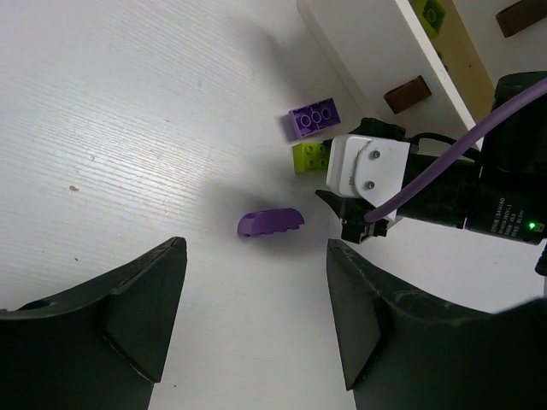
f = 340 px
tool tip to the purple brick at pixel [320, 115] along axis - 23.9 cm
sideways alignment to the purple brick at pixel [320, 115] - Right by 6.3 cm
